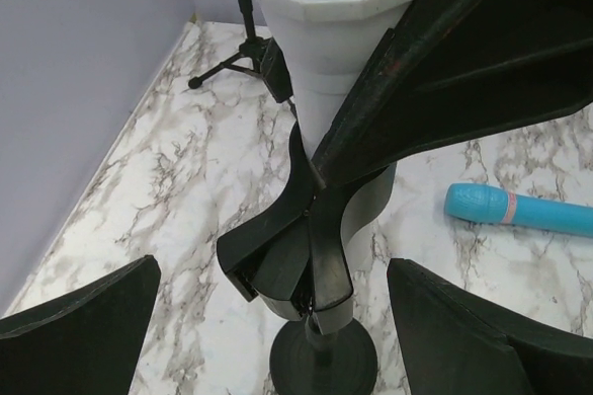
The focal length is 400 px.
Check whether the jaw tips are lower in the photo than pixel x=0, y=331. no
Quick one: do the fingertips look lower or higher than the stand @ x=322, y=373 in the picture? higher
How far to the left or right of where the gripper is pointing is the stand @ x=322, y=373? 1.4 inches right
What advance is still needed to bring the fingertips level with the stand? 2.1 inches
